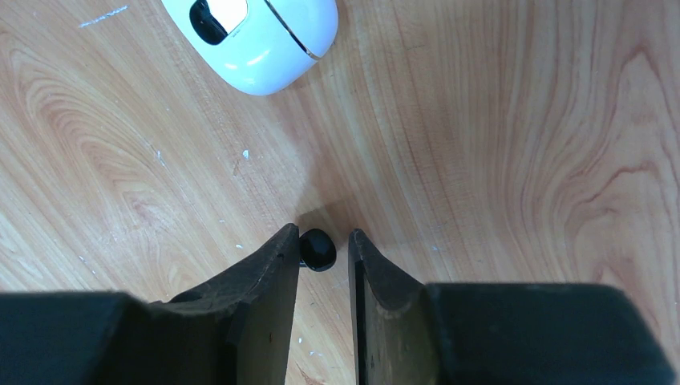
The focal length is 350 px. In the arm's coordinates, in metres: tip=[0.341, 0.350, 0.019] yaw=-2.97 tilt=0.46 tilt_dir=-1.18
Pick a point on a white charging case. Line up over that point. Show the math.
White charging case: pixel (263, 40)
Spot straight below the gripper: (323, 231)
Error right in the image: about -0.012 m
Error up in the image: about 0.077 m
Image right, in the arm's axes = (cos(yaw), sin(yaw)) = (cos(-2.97), sin(-2.97)) = (-0.985, -0.171)
Image up, in the arm's axes = (-sin(yaw), cos(yaw)) = (0.171, -0.985)
Move = error right * image right + error up * image up = -0.012 * (-0.985, -0.171) + 0.077 * (0.171, -0.985) = (0.025, -0.074) m
Target = tip + move = (0.341, 0.350) + (0.025, -0.074) = (0.366, 0.276) m
Distance to move = sqrt(0.025^2 + (-0.074)^2) = 0.078 m
Lined up before moving (within 0.02 m)? 0.078 >= 0.02, so no
